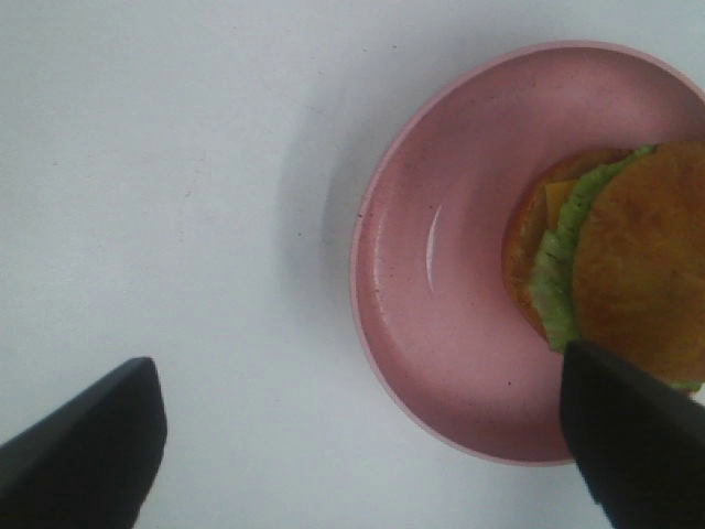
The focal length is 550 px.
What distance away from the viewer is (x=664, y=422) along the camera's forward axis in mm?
91

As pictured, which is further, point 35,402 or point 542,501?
point 542,501

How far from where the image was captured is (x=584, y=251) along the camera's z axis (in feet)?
0.719

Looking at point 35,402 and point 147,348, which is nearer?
point 35,402

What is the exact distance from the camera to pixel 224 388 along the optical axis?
25.8cm

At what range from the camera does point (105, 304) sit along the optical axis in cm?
24.7

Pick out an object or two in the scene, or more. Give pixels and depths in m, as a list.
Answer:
- pink plate [441, 310]: 0.265 m
- burger [628, 254]: 0.205 m

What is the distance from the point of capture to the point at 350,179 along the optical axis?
0.820ft

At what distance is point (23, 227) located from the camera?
236mm

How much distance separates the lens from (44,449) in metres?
0.081

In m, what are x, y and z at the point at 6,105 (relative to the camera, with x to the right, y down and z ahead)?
(-0.141, -0.056, 0.226)

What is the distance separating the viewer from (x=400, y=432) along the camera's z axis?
0.278 metres

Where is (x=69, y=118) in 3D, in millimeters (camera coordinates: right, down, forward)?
(-117, -52, 230)

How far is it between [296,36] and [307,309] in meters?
0.121

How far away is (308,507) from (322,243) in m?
0.132

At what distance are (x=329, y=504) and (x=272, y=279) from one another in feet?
0.386

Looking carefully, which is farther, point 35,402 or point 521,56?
point 521,56

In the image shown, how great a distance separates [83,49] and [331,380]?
0.180 metres
